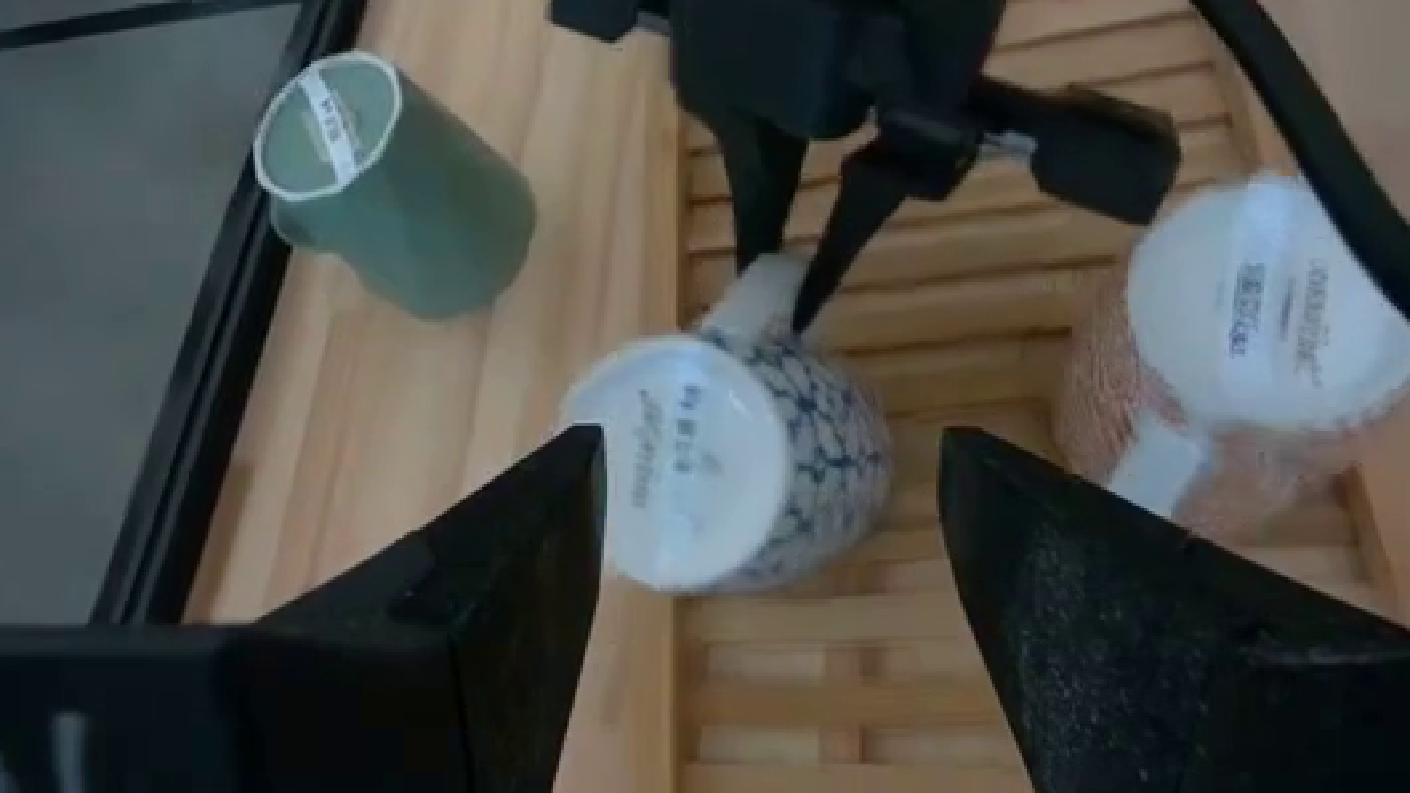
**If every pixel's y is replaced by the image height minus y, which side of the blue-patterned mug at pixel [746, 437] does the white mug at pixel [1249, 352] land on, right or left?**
Right

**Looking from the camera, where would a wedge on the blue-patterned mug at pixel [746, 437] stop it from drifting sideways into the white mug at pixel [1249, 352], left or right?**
Right

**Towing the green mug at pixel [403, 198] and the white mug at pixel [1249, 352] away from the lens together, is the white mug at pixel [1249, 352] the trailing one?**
Yes

